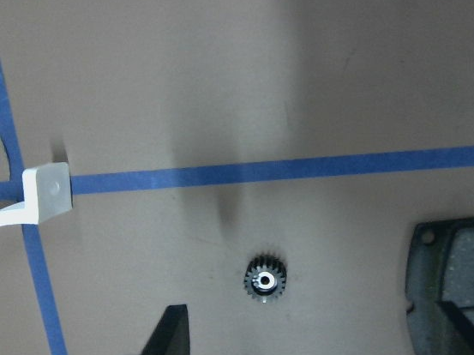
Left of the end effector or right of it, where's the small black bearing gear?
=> Left, judging by the image.
